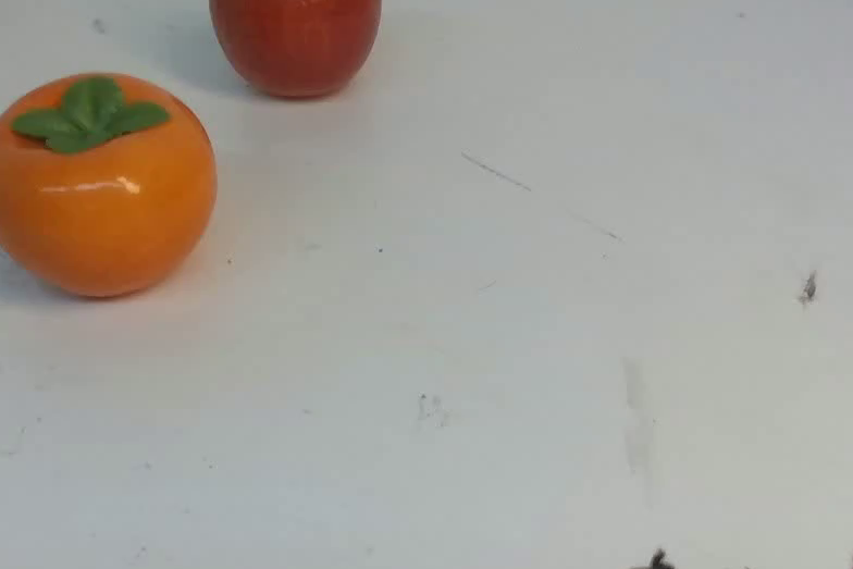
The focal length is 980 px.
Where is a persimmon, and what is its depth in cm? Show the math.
Position in the image: (95, 187)
Endpoints: (3, 113), (193, 249)
Size in pixels = √((193 − 3)² + (249 − 113)²) = 234 px
Actual size ≈ 8.1 cm
Distance from the camera = focal length × actual size / size in pixels = 980 × 8.1 / 234 = 33.9 cm
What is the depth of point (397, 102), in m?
0.485
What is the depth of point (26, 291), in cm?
37.3
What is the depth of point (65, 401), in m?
0.327
